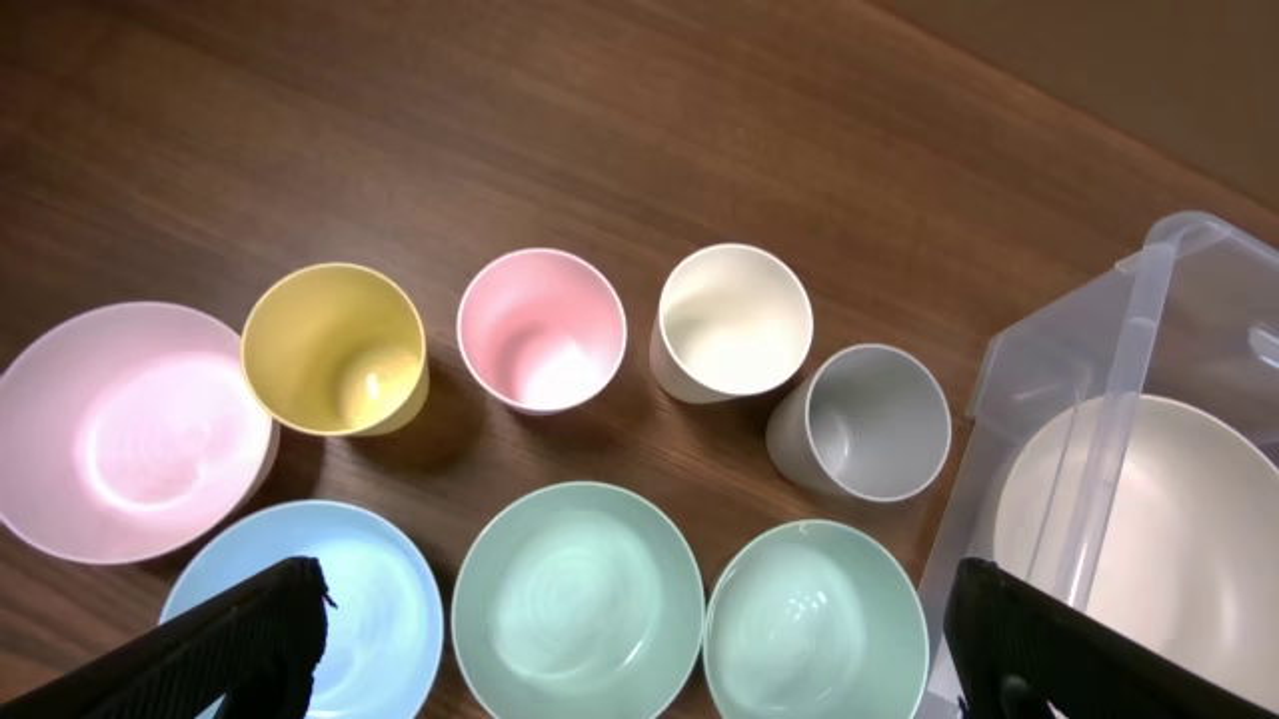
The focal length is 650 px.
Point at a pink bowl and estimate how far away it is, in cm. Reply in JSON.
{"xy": [134, 422], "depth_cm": 33.4}
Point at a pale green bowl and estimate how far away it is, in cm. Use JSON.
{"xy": [580, 600], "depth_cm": 34.8}
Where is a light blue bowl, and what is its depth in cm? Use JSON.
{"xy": [374, 672], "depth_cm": 32.4}
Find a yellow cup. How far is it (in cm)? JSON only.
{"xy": [334, 338], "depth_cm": 33.8}
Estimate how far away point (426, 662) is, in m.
0.318
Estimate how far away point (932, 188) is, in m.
0.452
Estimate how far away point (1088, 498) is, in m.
0.268
